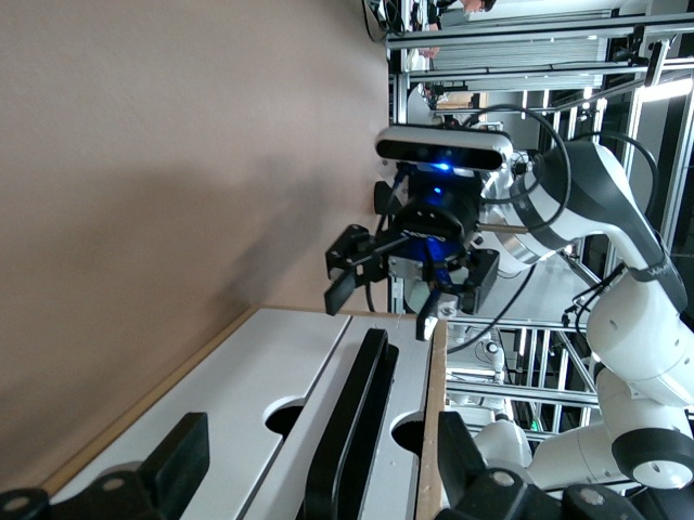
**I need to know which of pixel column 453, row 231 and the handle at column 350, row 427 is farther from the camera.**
pixel column 453, row 231

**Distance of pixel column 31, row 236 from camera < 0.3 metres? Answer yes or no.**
yes

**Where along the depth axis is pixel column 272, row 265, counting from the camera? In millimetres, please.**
509

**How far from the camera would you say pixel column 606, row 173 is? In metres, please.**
0.425

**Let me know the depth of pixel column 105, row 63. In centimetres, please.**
24.8

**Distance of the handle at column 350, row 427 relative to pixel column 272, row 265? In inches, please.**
11.7

